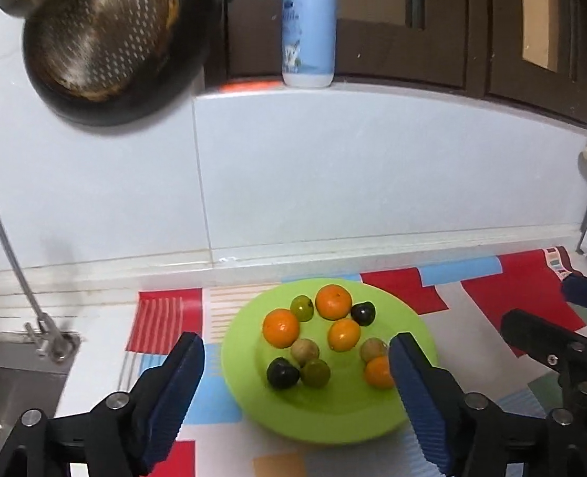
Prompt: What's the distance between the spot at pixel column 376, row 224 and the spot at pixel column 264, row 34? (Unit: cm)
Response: 27.5

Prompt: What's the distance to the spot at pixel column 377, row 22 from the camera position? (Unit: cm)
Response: 34.2

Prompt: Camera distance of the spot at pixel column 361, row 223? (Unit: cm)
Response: 40.2

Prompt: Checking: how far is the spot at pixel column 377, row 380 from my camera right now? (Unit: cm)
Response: 26.4

